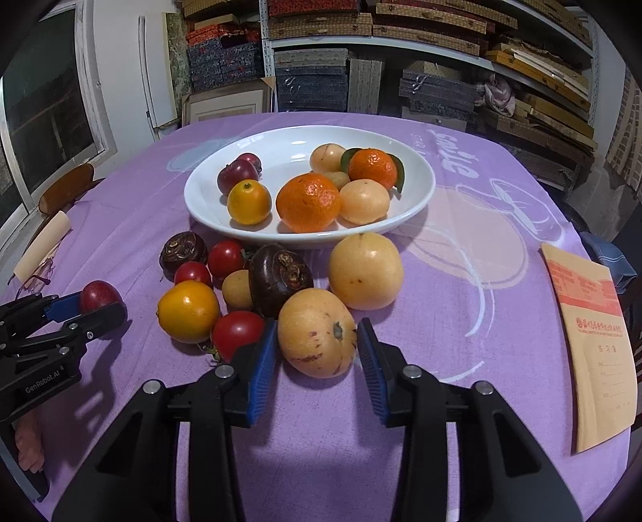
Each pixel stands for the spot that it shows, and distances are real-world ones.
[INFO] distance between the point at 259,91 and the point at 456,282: 1348 mm
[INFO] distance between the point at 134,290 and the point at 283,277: 145 mm
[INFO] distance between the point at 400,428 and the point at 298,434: 53 mm
